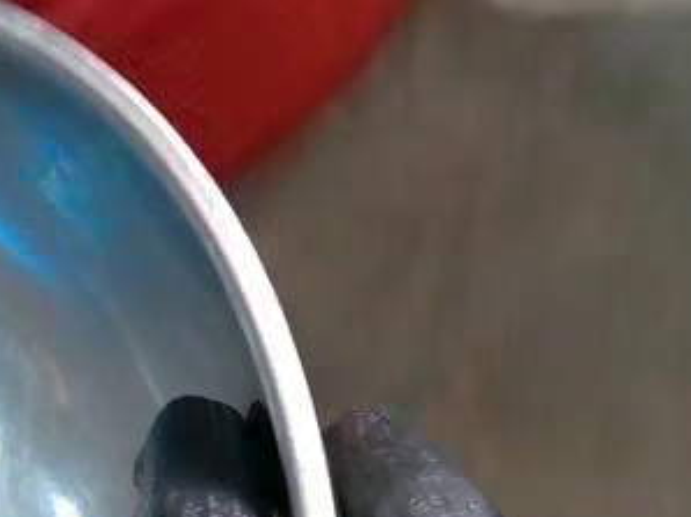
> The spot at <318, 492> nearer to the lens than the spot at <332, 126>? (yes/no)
yes
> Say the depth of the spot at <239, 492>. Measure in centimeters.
7.5
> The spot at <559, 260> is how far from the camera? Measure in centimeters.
26.5
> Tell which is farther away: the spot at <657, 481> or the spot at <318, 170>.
spot at <318, 170>
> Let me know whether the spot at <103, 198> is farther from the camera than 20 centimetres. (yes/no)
no
